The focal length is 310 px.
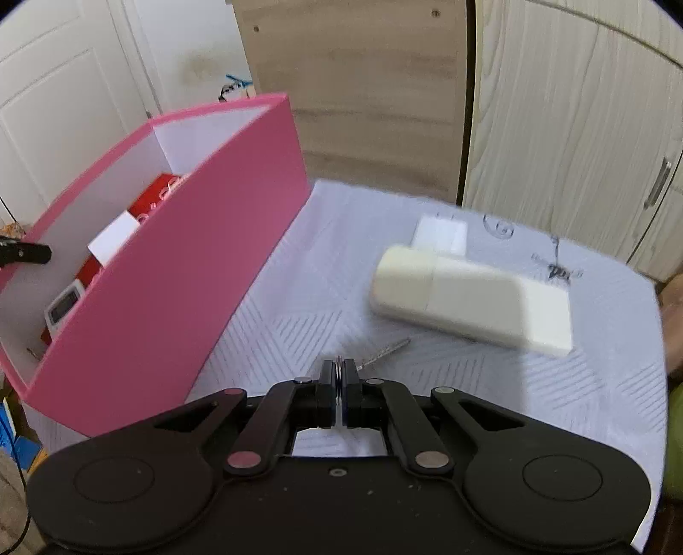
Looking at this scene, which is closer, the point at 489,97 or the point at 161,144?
the point at 161,144

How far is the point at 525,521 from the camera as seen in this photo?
3.5 cm

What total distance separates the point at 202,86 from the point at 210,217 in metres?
1.272

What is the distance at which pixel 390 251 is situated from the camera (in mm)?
214

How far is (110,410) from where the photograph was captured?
13.1cm

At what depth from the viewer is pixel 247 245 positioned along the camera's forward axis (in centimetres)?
23.3

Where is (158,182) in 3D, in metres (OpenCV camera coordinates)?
(-0.220, -0.138, 0.331)

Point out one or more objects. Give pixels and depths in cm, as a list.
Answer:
- white patterned sheet (299, 308): 22.9 cm
- pink box (171, 295): 16.9 cm
- cream remote (470, 295): 18.9 cm
- white charger (440, 233): 22.6 cm

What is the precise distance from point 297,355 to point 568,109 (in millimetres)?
506

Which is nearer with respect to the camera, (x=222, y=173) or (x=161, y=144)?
(x=222, y=173)

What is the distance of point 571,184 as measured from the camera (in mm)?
409

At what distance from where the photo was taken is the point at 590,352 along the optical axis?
168mm

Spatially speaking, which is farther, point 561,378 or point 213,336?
point 213,336

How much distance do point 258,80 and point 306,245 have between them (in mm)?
535

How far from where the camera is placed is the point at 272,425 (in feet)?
0.233

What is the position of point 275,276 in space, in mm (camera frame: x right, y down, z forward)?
(-49, -15, 252)

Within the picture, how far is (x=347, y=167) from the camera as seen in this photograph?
66.3 cm

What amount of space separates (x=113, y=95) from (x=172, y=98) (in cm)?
30.1
